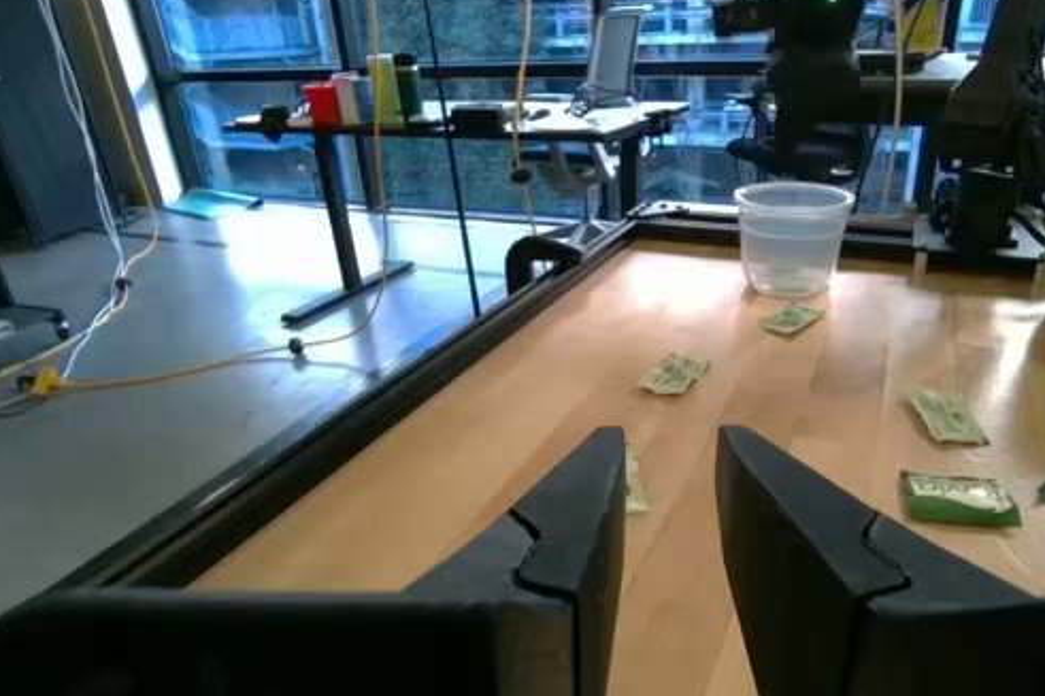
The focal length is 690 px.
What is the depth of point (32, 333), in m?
2.921
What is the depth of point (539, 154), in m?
2.082
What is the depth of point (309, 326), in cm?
293.1
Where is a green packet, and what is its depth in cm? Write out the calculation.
Position in the image: (948, 496)
Edge pixels: (905, 495), (1016, 504)
Apparent size = sqrt((1016 - 905)**2 + (504 - 495)**2) = 111 px
Physical size ~ 5.4 cm
Depth = focal length * physical size / apparent size = 690 * 5.4 / 111 = 33.6 cm
